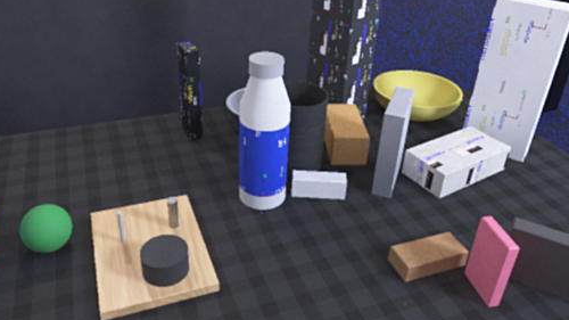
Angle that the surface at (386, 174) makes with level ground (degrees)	90
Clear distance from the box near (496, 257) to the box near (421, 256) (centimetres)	0.7
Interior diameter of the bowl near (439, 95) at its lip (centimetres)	11.0
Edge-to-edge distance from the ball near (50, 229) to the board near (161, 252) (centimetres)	1.7
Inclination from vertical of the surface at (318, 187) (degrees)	1
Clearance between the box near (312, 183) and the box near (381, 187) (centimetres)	2.8
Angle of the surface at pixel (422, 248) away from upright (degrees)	90
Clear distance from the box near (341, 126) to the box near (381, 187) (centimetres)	1.6
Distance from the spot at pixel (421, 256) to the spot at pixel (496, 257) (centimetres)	6.0
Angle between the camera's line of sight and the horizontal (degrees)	33
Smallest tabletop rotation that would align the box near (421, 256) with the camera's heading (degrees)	67
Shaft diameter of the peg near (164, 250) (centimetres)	3.7
